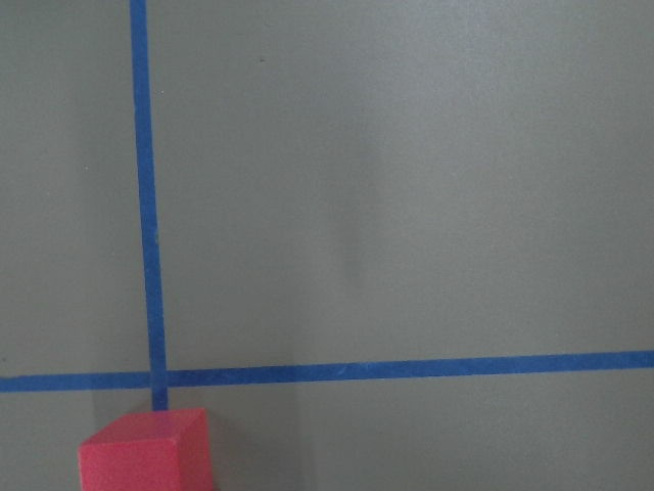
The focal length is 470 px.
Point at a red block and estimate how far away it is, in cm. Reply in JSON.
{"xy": [148, 450], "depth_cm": 23.3}
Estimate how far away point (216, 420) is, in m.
0.28
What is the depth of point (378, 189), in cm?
27.7
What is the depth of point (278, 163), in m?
0.28
